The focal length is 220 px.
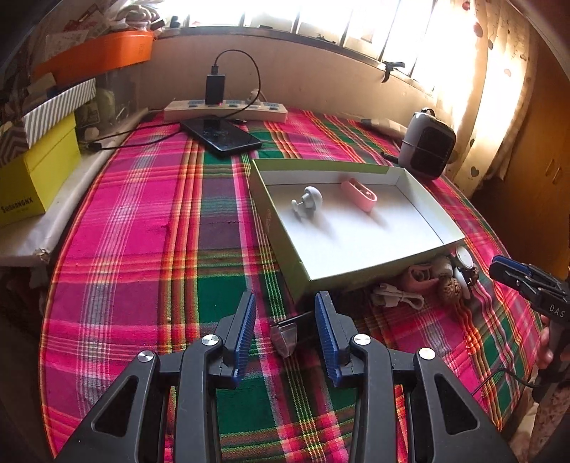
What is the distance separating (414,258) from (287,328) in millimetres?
131

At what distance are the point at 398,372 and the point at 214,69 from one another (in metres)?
0.503

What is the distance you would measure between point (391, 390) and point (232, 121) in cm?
44.2

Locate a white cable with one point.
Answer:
(389, 298)

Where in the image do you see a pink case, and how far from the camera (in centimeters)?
(360, 191), 25.3 centimeters

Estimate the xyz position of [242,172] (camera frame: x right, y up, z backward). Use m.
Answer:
(-0.050, 0.083, -0.251)

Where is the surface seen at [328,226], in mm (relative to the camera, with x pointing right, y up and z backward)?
(44, 16, -217)

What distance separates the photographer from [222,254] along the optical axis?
173mm

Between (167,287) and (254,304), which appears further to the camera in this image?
(167,287)

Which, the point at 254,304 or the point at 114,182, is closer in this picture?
the point at 254,304

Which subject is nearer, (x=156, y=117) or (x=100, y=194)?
(x=100, y=194)

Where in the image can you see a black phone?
(221,135)

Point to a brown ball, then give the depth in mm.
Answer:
[450,287], 173 mm

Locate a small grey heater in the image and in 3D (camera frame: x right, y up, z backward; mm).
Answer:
(426, 144), at (269, 186, -324)

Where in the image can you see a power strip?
(224, 109)

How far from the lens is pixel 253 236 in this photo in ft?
0.629

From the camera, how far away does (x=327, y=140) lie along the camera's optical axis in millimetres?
386

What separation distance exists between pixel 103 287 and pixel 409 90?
0.881 metres

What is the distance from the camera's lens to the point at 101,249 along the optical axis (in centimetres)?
14.6

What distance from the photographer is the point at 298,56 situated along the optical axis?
42.1cm

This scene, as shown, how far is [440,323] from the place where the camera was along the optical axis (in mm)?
165

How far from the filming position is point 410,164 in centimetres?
35.9

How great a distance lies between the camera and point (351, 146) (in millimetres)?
395
